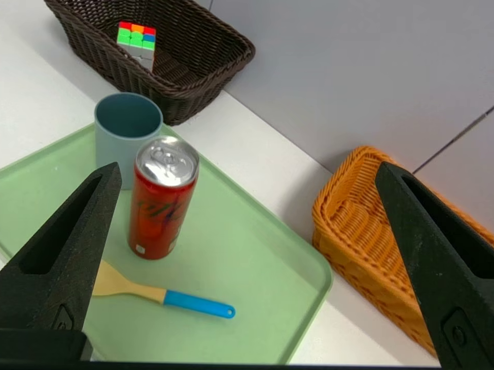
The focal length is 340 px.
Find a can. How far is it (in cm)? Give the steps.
Pixel: (166, 167)
Opposite edges: (132, 195), (190, 200)
Apparent size = √((190 − 132)² + (200 − 195)²) = 58 px
True size ≈ 5.2 cm
Distance from the camera = focal length × true size ÷ apparent size = 340 × 5.2 ÷ 58 = 30.5 cm
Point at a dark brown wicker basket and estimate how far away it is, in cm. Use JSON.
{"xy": [205, 52], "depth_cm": 56.2}
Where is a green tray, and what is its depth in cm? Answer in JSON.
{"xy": [242, 262], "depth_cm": 41.5}
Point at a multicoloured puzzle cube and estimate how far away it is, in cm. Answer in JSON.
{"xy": [136, 36], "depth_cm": 49.8}
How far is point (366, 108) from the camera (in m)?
0.470
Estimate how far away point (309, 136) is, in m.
0.556
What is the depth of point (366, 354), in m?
0.392
